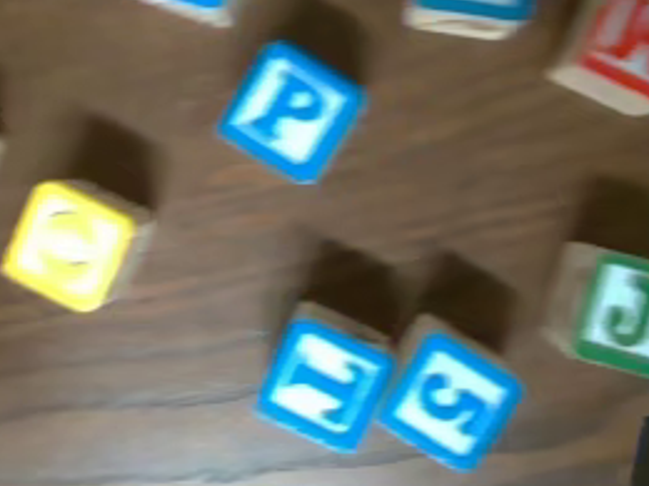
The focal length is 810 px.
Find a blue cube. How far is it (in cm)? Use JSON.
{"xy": [295, 105], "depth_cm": 22.3}
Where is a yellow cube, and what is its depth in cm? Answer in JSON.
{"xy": [81, 235], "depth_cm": 23.1}
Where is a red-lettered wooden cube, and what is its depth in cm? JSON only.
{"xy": [645, 31], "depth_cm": 21.3}
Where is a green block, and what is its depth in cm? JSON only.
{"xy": [640, 312], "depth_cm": 21.7}
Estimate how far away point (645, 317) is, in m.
0.216
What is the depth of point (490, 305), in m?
0.250
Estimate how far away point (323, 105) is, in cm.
22.2
